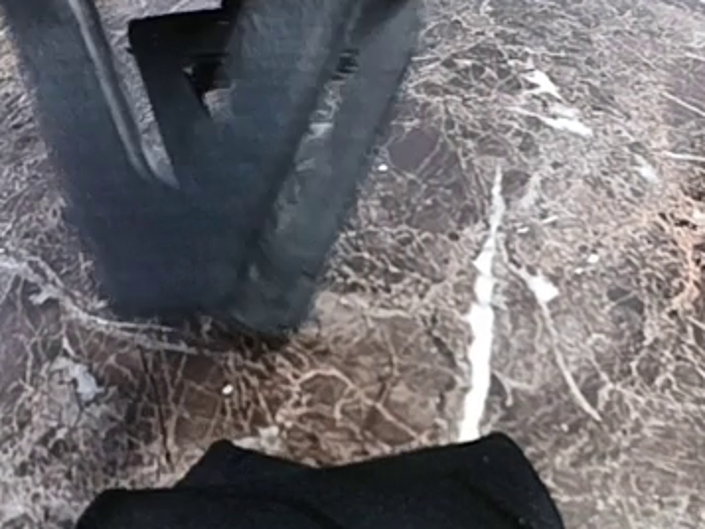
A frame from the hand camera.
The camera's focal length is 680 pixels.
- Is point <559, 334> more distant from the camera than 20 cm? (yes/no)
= no
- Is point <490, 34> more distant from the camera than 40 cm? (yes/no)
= no
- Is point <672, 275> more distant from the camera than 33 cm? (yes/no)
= no
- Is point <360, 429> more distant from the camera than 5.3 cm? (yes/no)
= yes
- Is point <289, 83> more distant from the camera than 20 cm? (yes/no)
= no
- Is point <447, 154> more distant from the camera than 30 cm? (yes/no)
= no
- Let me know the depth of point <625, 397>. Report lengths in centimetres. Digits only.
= 13.4
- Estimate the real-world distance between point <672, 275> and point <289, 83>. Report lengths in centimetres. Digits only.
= 12.9
